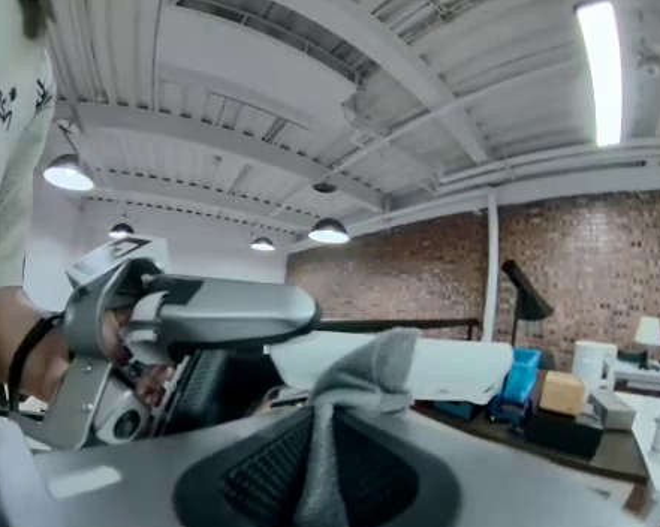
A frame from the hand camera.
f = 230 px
**Question:** Camera-to-spot at (419, 283) range in m? Round it. Leave out the unit.
**Answer:** 3.2

**Question:** The spot at (283, 315) — depth in m? Round it. Leave out the unit.
**Answer:** 0.1

**Question:** I need to know which is nearer the camera, the spot at (335, 276) or the spot at (132, 171).
**Answer:** spot at (132, 171)

**Question:** Which lies at a shorter distance from the camera: the spot at (364, 214) or the spot at (204, 229)?
**Answer:** spot at (364, 214)

**Question:** Any idea how far the spot at (335, 276) is from the spot at (419, 283) in m? Round it. Leave out the unit.
**Answer:** 2.0

**Question:** Could you work out the distance between the spot at (364, 214) and the spot at (132, 171) in m? Round it. Leave out the unit.
**Answer:** 4.3

**Question:** Can you tell how far the spot at (175, 210) is from the camera in m? Round it. Leave out the unit.
**Answer:** 5.0

